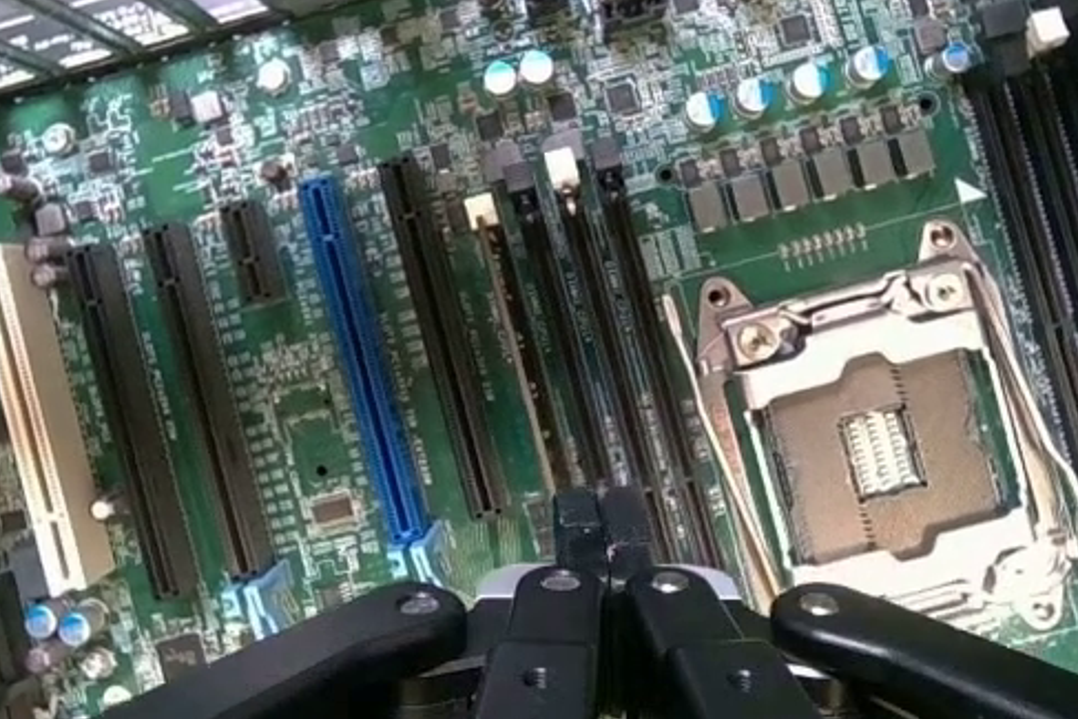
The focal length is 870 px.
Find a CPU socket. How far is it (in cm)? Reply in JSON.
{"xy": [886, 447], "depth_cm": 21.1}
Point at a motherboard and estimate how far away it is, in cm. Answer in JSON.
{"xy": [707, 173], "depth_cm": 21.4}
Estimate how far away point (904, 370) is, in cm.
21.0
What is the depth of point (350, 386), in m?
0.208
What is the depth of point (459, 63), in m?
0.219
